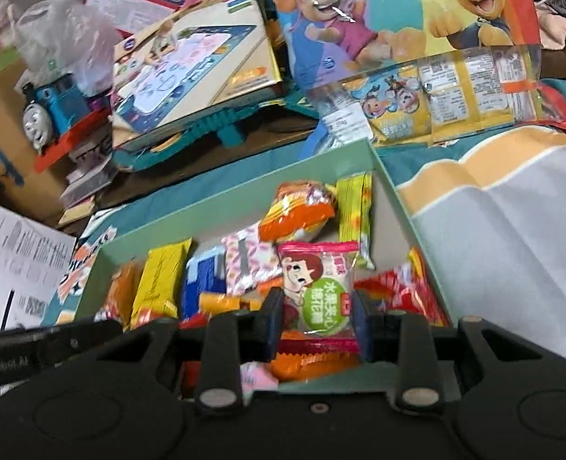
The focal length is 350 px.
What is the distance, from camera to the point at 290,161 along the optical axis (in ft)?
1.586

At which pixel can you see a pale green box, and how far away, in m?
[342, 152], 0.359 m

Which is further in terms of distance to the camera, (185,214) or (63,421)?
(185,214)

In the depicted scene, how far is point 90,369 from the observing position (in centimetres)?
6.1

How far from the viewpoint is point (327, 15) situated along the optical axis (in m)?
0.362

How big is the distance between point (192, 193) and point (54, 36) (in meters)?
0.473

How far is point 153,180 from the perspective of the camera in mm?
626

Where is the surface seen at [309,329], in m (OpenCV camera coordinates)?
(0.010, 0.041, 0.135)

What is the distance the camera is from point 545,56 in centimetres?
40.7

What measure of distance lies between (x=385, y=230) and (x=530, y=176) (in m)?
0.164

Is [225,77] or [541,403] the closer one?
[541,403]

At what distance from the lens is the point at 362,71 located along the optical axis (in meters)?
0.375

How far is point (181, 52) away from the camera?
0.518m

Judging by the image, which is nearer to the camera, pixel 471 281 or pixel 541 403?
pixel 541 403

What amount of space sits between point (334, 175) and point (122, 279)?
0.291m

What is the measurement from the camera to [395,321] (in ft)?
0.306

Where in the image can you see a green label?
[321,283]

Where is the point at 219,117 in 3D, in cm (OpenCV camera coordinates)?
(-10.3, -17.9, 52.5)

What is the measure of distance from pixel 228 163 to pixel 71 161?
1.652 feet
